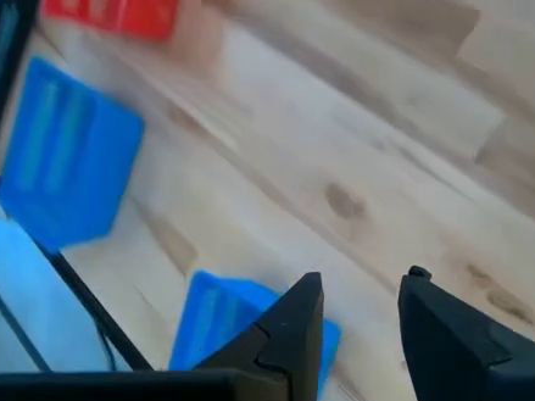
What's the blue basket @ (76, 139)'s width? Report lengths in m. Digits only.
0.116
